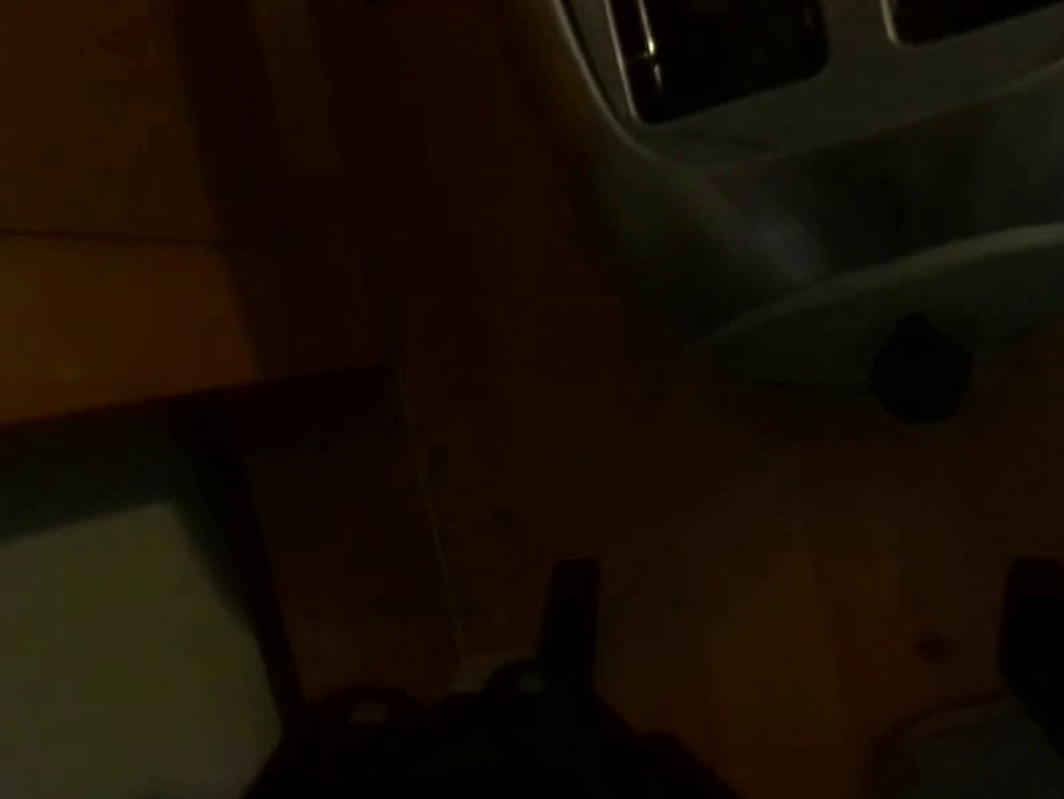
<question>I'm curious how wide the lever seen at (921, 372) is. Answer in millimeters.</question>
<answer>21 mm</answer>
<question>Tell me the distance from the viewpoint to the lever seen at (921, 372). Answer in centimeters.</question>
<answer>21.5 cm</answer>
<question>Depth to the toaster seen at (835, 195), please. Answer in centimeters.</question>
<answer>18.7 cm</answer>
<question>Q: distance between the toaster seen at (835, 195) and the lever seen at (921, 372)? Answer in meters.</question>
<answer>0.048 m</answer>
